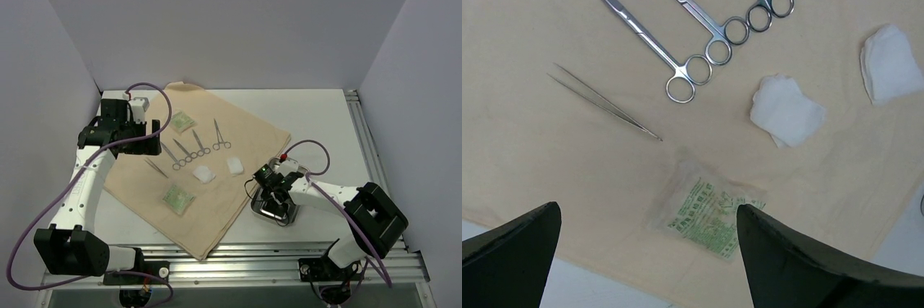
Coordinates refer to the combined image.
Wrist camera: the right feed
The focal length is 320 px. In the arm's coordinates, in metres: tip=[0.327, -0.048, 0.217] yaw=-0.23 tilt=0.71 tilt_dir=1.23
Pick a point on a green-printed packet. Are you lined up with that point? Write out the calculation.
Green-printed packet: at (704, 214)
Going straight down, the gripper lands at: (640, 155)
Offset right in the picture ~ 0.065 m
Offset up in the picture ~ -0.059 m
Picture right, in the arm's axes = (cos(yaw), sin(yaw)) = (cos(-0.23), sin(-0.23)) = (0.974, -0.228)
Picture up, in the arm's axes = (-sin(yaw), cos(yaw)) = (0.228, 0.974)
Move = offset right * picture right + offset up * picture up = 0.065 * (0.974, -0.228) + (-0.059) * (0.228, 0.974) = (0.050, -0.072) m
Goal = tip + move = (0.327, -0.048) + (0.050, -0.072) = (0.377, -0.120) m
Length of the move = sqrt(0.050**2 + (-0.072)**2) = 0.088 m
Lined up (within 0.02 m)? 0.088 >= 0.02, so no
